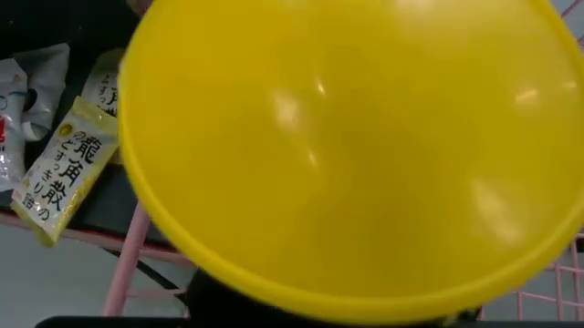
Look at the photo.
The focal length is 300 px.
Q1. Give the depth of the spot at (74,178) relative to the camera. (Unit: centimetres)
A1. 41.6 cm

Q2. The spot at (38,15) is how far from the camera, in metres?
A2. 0.474 m

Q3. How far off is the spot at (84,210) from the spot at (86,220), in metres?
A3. 0.017 m

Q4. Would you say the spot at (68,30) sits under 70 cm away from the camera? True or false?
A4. true

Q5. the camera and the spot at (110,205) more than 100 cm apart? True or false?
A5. false

